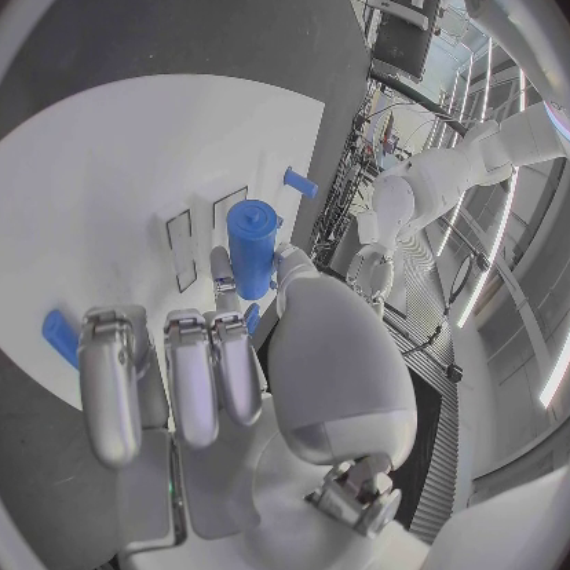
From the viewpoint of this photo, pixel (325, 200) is 60.2 cm away.
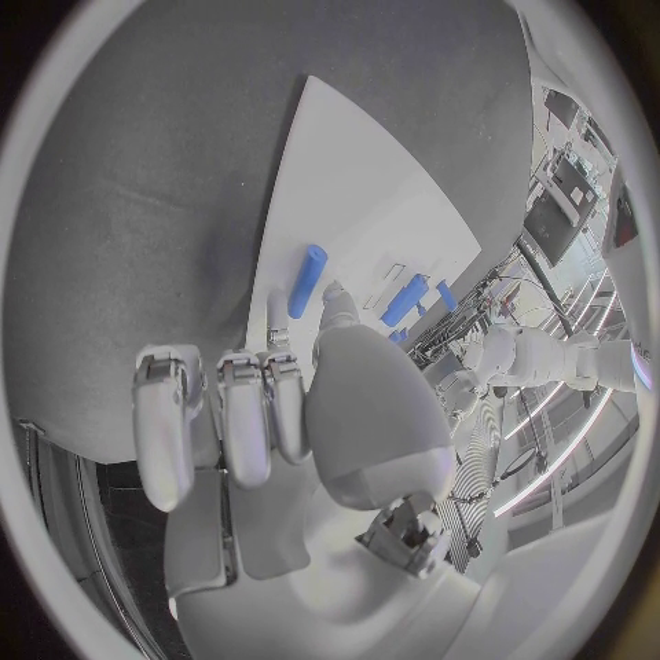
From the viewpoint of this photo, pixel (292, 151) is 7.3 cm away.
